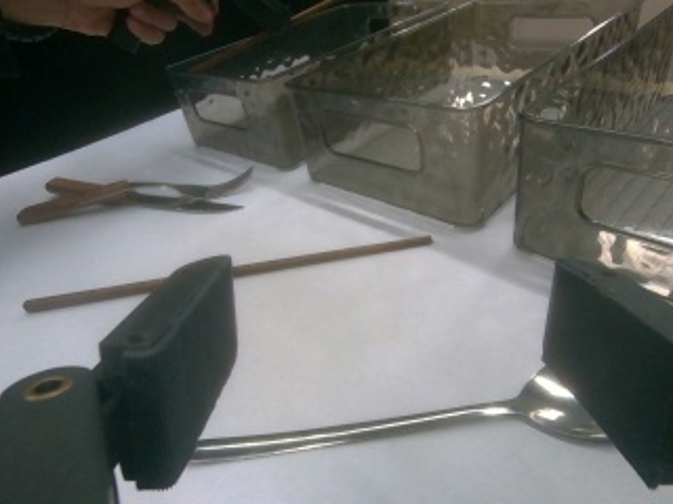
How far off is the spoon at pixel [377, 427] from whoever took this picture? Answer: 7.1 in.
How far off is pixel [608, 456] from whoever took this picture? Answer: 6.2 in.
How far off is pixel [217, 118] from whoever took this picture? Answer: 16.2 in.
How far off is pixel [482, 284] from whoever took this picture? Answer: 9.3 in.
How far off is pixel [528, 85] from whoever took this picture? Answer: 10.1 in.
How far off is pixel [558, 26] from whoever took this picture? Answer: 16.1 in.
